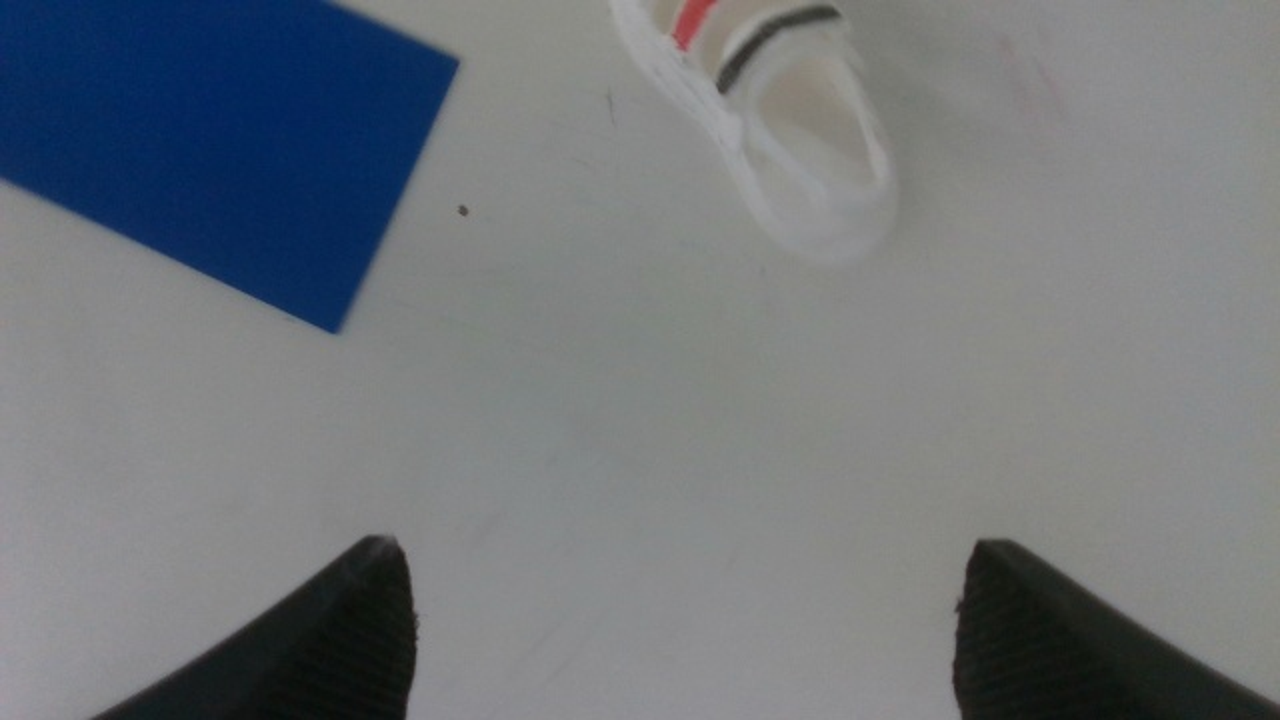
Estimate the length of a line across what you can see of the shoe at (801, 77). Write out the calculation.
Actual size ≈ 5.4 cm
Opposite edges: (715, 145), (849, 41)
Size in pixels = √((849 - 715)² + (145 - 41)²) = 170 px
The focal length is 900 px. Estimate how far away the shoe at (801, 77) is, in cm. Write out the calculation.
Distance from the camera = focal length × actual size / size in pixels = 900 × 5.4 / 170 = 28.6 cm
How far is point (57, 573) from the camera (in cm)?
32.5
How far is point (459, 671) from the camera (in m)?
0.32
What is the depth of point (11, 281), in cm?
31.9
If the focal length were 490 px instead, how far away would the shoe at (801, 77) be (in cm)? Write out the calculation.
Distance from the camera = focal length × actual size / size in pixels = 490 × 5.4 / 170 = 15.6 cm
